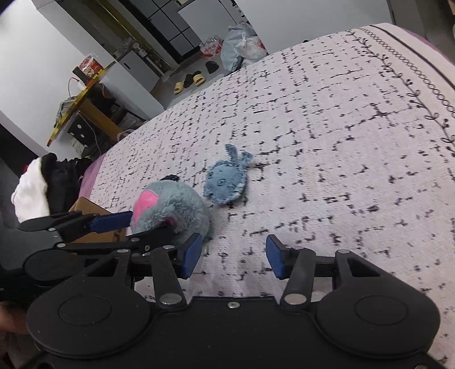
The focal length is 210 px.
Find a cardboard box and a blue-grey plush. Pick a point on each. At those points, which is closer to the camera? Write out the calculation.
Cardboard box: at (84, 205), depth ≈ 26.4 cm
Blue-grey plush: at (226, 178), depth ≈ 23.4 cm
Depths: 23.4 < 26.4
Closer to the camera: blue-grey plush
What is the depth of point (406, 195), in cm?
13.3
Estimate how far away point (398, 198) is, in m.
0.137
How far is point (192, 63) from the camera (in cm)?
241.7
